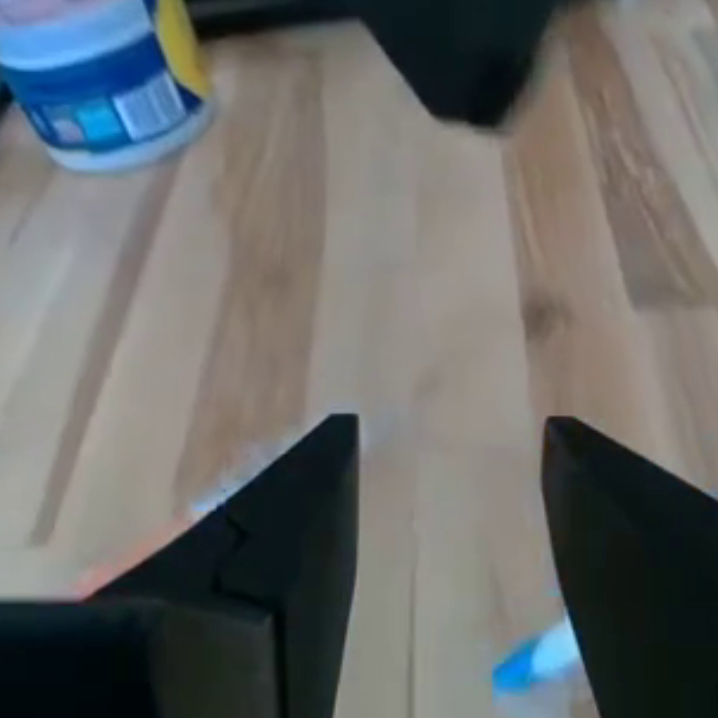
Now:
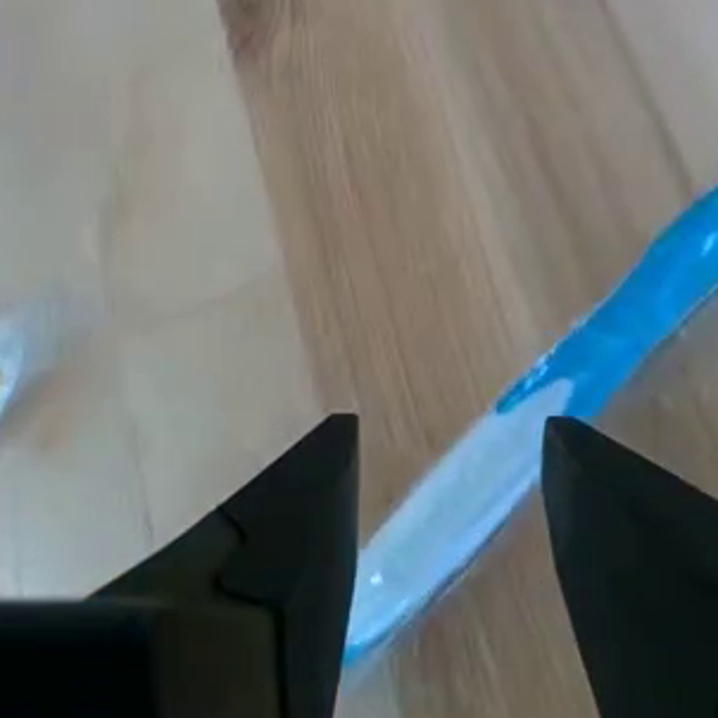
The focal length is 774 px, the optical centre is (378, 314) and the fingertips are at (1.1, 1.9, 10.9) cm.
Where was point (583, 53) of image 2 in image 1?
out of view
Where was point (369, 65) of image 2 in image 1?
[606, 363]
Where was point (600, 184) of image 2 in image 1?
out of view
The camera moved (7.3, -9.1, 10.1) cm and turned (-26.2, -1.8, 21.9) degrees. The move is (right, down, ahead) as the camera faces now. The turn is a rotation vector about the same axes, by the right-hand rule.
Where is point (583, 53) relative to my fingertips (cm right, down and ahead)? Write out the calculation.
Match in image 1: out of view, so can't triangulate
Depth ~ 14.2 cm
Right of the camera = (x - centre x) * depth / focal length = (583 - 378) * 14.2 / 774 = 3.8 cm
Down from the camera = (y - centre y) * depth / focal length = (53 - 314) * 14.2 / 774 = -4.8 cm
Offset = (right, down, depth) - fingertips = (3.8, -4.8, 14.2) - (1.1, 1.9, 10.9) = (2.7, -6.7, 3.3) cm
If I closed now, would that point be between the fingertips? no
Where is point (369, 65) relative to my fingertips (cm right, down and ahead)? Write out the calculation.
Match in image 1: (606, 363)
Lens distortion: small
Without the rotation = (606, 363) rotated by (26.2, 1.8, -21.9) degrees = (588, -110)
Parallax in x = 588 - 369 = 219 px
Pixels from centre = 588 - 378 = 210 px
Depth = (focal length * move right - pixels from centre * move ahead) / parallax = (774 * 7.3 - 210 * 10.1) / 219 = (5650.2 - 2121) / 219 = 3529.2 / 219 = 16.1 cm
Right of the camera = (x - centre x) * depth / focal length = (369 - 378) * 16.1 / 774 = -0.2 cm
Down from the camera = (y - centre y) * depth / focal length = (65 - 314) * 16.1 / 774 = -5.2 cm
Offset = (right, down, depth) - fingertips = (-0.2, -5.2, 16.1) - (1.1, 1.9, 10.9) = (-1.3, -7.1, 5.2) cm
If I closed now, would that point be between the fingertips? no
